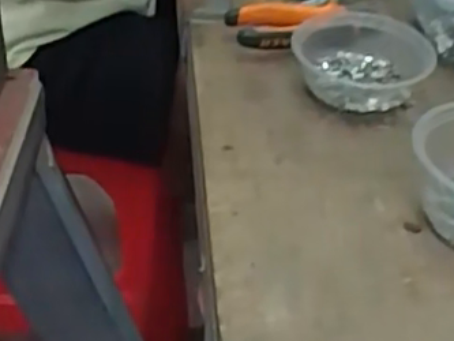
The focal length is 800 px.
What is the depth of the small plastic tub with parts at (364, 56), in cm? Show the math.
Opposite edges: (294, 55), (437, 55)
Physical size ≈ 12.1 cm
Size in the image = 437 − 294 = 143 px
Depth = focal length × physical size / size in the image = 800 × 12.1 / 143 = 67.7 cm
